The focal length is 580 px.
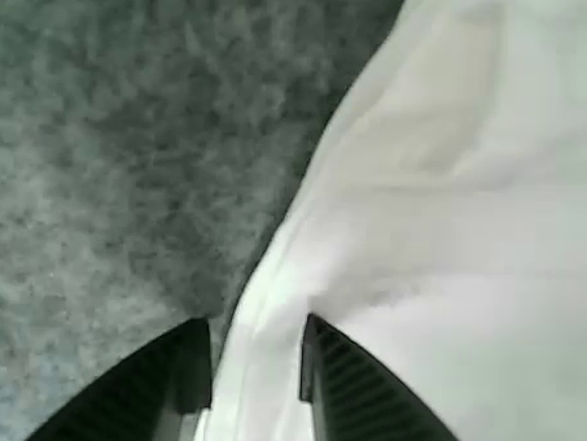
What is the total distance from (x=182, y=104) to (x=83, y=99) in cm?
1.5

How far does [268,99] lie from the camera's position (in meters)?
0.094

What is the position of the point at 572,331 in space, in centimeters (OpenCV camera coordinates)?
(6.6, 2.7, 14.6)

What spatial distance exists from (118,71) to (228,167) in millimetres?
24

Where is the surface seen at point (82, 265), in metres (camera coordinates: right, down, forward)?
(-0.040, 0.008, 0.108)

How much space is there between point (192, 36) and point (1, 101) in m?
0.031

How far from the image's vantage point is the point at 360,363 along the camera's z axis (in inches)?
4.37

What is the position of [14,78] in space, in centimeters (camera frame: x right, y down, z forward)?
(-4.1, -2.1, 8.4)

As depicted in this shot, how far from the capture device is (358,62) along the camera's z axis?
0.093m

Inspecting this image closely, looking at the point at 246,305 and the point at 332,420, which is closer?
the point at 332,420

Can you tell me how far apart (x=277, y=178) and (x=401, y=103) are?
0.024 m

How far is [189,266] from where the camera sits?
113mm

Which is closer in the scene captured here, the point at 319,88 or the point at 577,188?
the point at 319,88

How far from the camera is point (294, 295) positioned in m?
0.119

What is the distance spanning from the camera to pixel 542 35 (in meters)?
0.095

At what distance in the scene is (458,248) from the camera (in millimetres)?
122

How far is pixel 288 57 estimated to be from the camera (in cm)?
9.1

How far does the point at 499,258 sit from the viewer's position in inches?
4.95

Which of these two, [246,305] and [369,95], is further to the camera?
[246,305]

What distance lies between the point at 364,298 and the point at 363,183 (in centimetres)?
2.9

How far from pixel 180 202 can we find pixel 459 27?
5.3cm
